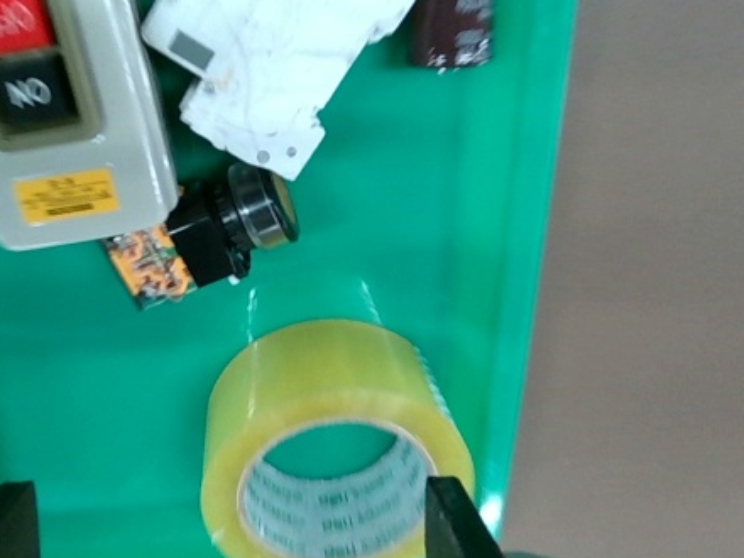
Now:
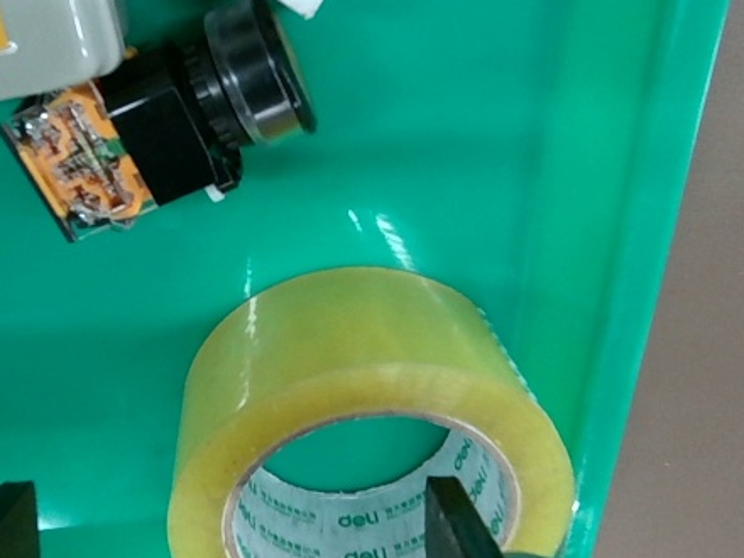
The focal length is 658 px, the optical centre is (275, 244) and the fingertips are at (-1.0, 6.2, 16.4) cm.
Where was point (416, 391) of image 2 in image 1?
[364, 406]
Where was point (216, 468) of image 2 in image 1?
[233, 460]
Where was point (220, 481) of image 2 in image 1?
[235, 469]
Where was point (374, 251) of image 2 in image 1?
[340, 308]
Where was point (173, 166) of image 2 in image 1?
[207, 264]
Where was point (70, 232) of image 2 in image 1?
[139, 304]
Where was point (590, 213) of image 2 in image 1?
[484, 286]
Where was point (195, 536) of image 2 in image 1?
[218, 504]
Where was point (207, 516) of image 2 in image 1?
[226, 492]
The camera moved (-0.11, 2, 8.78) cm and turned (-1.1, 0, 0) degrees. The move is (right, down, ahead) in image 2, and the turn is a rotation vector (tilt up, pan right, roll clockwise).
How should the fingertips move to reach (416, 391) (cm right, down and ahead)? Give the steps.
Same point in image 1: (364, 406)
Lens distortion: small
Corrected for the turn = (364, 406) rotated by (1.1, 0, 0) degrees = (364, 393)
Disparity in x = 364 - 416 = -52 px
Pixels from centre = 364 - 275 = 89 px
Depth = (focal length * move right - pixels from centre * move ahead) / disparity = (658 * (-0.11) - 89 * 8.78) / (-52) = (-72.38 - 781.42) / (-52) = -853.8 / (-52) = 16.4 cm
Right of the camera = (x - centre x) * depth / focal length = (416 - 275) * 16.4 / 658 = 3.5 cm
Down from the camera = (y - centre y) * depth / focal length = (391 - 244) * 16.4 / 658 = 3.7 cm
Offset = (right, down, depth) - fingertips = (3.5, 3.7, 16.4) - (-1.0, 6.2, 16.4) = (4.5, -2.5, 0.0) cm
Is that point where the fingertips would close? no
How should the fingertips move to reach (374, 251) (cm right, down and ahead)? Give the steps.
Same point in image 1: (340, 308)
Lens distortion: small
Corrected for the turn = (340, 308) rotated by (1.1, 0, 0) degrees = (340, 295)
Disparity in y = 295 - 251 = 44 px
Pixels from centre = 295 - 244 = 51 px
Depth = (focal length * move down - pixels from centre * move ahead) / disparity = (658 * 2 - 51 * 8.78) / 44 = (1316 - 447.78) / 44 = 868.22 / 44 = 19.7 cm
Right of the camera = (x - centre x) * depth / focal length = (374 - 275) * 19.7 / 658 = 3.0 cm
Down from the camera = (y - centre y) * depth / focal length = (251 - 244) * 19.7 / 658 = 0.2 cm
Offset = (right, down, depth) - fingertips = (3.0, 0.2, 19.7) - (-1.0, 6.2, 16.4) = (4.0, -6.0, 3.3) cm
Is that point where the fingertips would close? no
